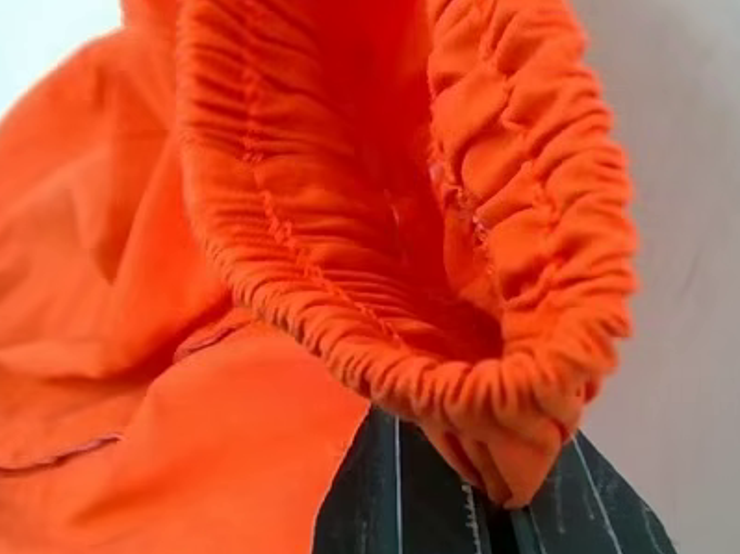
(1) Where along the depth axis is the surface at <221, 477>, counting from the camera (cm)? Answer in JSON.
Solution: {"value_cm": 15.9}
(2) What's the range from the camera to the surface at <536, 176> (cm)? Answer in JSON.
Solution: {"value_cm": 6.7}
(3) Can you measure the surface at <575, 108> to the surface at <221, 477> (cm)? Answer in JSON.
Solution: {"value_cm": 12.0}
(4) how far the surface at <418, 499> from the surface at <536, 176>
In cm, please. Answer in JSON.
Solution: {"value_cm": 3.1}
